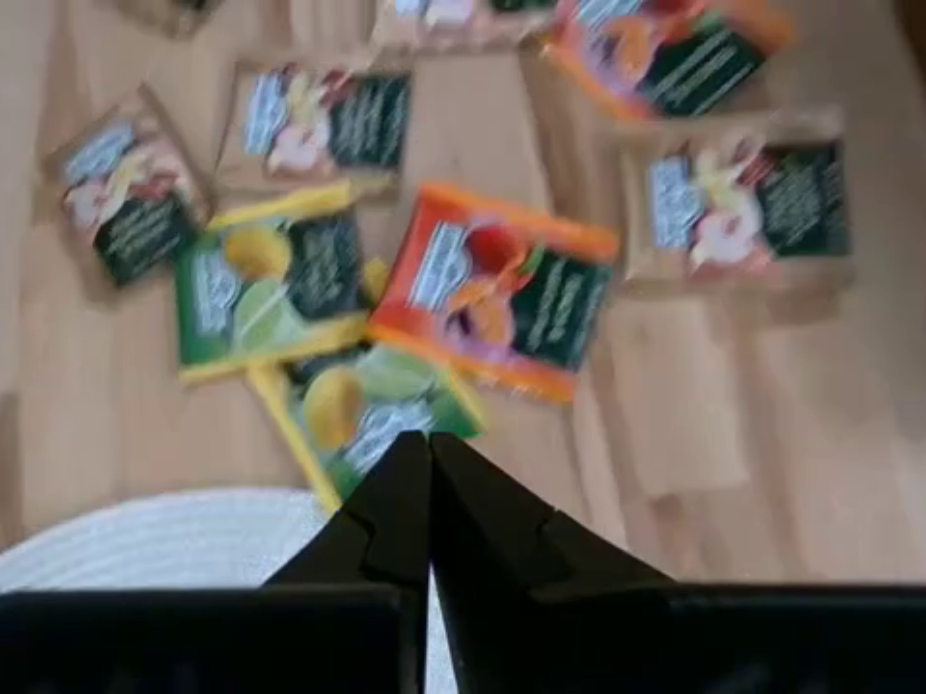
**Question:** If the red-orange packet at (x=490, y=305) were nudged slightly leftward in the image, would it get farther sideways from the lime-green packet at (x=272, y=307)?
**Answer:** No

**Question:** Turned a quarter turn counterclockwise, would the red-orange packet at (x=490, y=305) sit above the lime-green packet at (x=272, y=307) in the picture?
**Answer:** Yes

